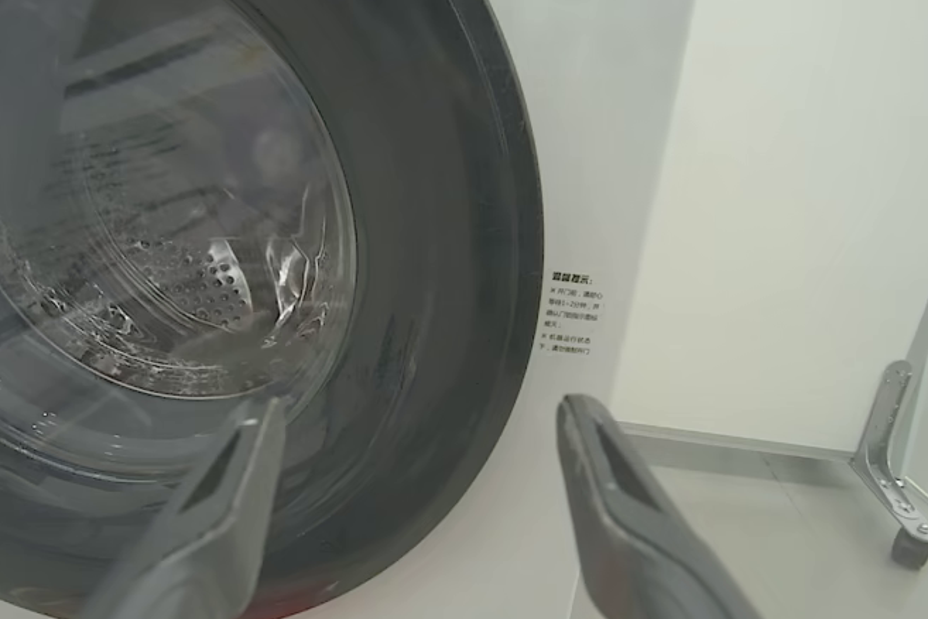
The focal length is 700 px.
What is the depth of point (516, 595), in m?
0.48
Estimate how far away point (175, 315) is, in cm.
45.1
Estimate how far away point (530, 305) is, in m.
0.37
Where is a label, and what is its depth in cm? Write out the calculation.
Position in the image: (572, 298)
Opposite edges: (565, 353), (577, 272)
Span in pixels = sqrt((577 - 565)^2 + (353 - 272)^2) = 82 px
Real span ≈ 4.6 cm
Distance from the camera = focal length * real span / span in pixels = 700 * 4.6 / 82 = 39.3 cm
